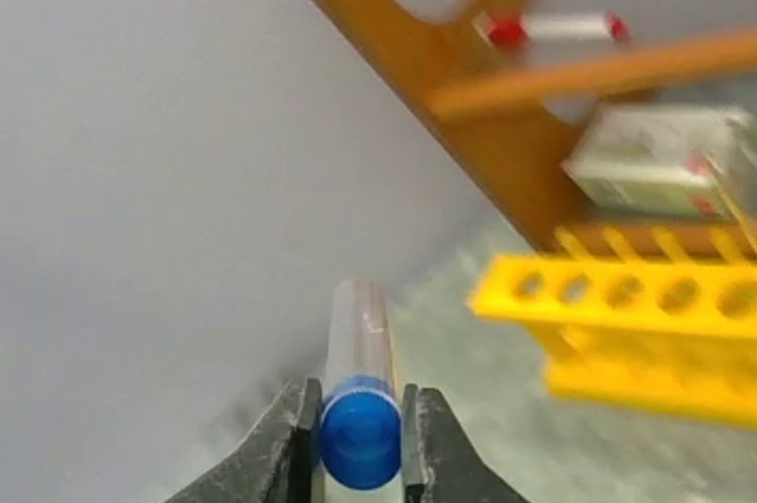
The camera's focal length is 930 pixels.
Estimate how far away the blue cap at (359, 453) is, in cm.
13.3
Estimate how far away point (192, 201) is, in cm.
67.2
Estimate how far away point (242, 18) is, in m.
0.621
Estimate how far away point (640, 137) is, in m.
0.584
